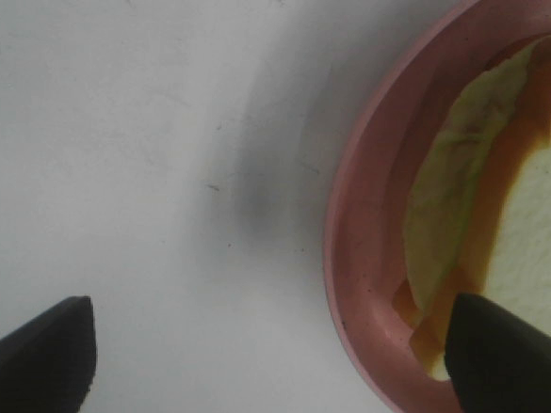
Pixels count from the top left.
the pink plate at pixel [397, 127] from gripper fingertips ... 12 centimeters
